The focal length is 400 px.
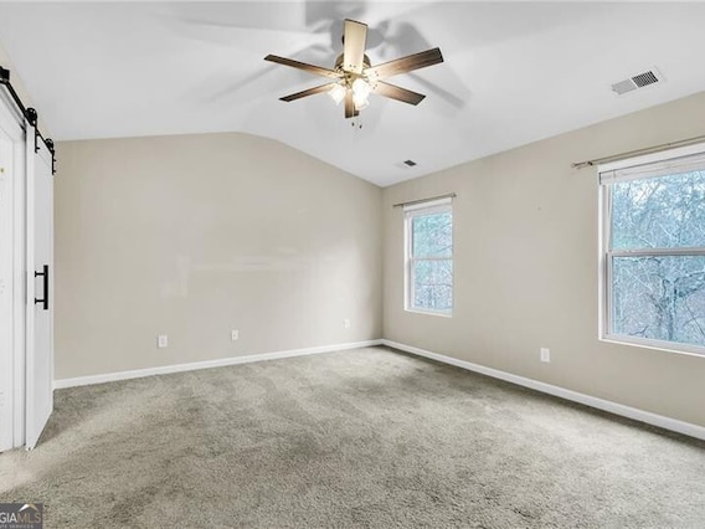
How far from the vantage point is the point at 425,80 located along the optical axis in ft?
10.5

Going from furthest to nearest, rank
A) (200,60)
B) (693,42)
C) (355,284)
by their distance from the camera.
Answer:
(355,284) → (200,60) → (693,42)

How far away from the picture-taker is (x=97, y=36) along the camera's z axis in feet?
8.29

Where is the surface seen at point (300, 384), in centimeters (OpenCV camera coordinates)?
(-52, 121, 410)

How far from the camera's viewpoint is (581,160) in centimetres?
345

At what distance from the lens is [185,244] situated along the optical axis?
4679mm

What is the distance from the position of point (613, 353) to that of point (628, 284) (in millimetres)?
568

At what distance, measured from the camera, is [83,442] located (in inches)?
111

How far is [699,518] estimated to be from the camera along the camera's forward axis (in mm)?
1883

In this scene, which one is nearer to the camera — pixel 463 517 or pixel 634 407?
pixel 463 517

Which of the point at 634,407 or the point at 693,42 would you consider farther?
the point at 634,407

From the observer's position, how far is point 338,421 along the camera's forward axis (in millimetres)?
3129

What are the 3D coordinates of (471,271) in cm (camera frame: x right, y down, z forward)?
(135, 8, 458)

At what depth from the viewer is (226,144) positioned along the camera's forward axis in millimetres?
4907

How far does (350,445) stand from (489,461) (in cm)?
89

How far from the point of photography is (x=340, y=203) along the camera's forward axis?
570 centimetres

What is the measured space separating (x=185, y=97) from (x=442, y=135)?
2.48m

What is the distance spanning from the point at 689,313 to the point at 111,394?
489cm

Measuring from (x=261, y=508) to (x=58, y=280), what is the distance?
337cm

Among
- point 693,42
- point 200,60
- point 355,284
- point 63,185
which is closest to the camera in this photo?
point 693,42

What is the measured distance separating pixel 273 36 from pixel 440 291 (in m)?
3.49

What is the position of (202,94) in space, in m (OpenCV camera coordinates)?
(-1.33, -1.50, 3.63)

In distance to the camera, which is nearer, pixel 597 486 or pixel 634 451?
pixel 597 486
